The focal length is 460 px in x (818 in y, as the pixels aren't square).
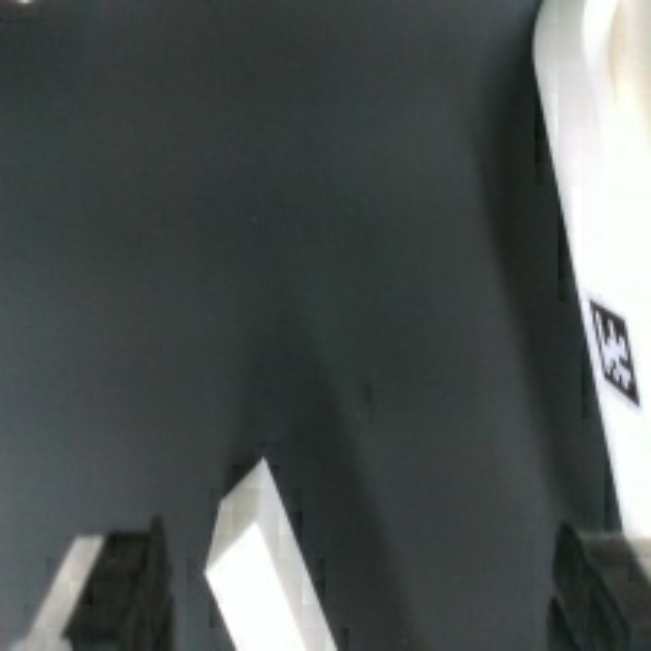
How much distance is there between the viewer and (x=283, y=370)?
17.8cm

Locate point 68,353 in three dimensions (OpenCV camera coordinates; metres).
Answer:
(-0.098, 0.007, 0.173)

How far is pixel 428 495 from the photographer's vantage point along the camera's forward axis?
0.617 feet

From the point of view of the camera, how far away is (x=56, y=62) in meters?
0.160

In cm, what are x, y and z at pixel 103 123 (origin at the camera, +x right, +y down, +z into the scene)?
(-8.0, -3.9, 16.3)

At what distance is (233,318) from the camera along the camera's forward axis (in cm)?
17.5

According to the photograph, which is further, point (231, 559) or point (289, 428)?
point (289, 428)

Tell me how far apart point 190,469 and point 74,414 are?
45mm

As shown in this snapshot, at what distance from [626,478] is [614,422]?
14mm

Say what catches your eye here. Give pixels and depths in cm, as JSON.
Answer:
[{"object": "white leg", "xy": [277, 568], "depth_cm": 15.9}]

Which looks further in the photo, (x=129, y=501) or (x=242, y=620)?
(x=129, y=501)

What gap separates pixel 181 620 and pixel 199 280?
0.080 m

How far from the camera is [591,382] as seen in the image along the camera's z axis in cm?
18.5

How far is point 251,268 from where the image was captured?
173 millimetres

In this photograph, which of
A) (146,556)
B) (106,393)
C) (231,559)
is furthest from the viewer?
(106,393)

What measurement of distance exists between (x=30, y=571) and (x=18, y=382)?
4.4 cm

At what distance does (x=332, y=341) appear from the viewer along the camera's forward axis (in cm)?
17.8

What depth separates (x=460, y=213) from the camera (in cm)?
17.4
